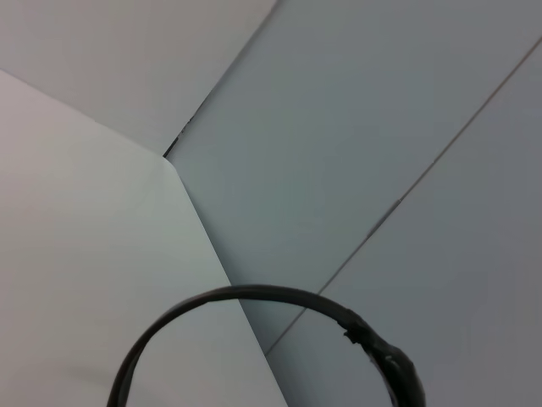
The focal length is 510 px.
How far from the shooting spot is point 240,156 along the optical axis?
68.9 cm

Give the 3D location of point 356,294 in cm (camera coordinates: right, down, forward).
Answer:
(7.8, 8.8, 50.0)

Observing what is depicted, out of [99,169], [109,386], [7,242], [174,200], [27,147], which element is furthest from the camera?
[174,200]

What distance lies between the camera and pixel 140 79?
713mm

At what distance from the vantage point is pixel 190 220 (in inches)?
25.94

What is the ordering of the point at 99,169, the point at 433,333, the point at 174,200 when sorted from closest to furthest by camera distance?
the point at 433,333 < the point at 99,169 < the point at 174,200

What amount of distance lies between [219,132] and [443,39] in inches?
13.07

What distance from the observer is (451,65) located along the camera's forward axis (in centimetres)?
51.3

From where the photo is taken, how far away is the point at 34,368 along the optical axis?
0.309 metres

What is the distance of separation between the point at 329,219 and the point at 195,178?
0.260 m

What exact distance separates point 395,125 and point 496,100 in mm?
102

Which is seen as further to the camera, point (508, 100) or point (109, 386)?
point (508, 100)

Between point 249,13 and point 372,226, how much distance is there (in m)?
0.379

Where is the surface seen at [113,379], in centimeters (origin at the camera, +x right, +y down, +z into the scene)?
(-10.9, 11.6, 34.5)

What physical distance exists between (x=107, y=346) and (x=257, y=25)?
51.9 cm

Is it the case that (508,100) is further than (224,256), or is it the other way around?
(224,256)

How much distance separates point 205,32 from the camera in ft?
2.330

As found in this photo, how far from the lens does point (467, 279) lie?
0.429m

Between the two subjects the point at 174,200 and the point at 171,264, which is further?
the point at 174,200

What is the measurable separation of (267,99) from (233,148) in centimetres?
8.1

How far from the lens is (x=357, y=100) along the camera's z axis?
0.581m

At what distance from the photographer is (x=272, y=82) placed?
691mm

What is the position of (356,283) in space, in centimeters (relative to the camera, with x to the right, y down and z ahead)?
(7.9, 7.8, 50.4)
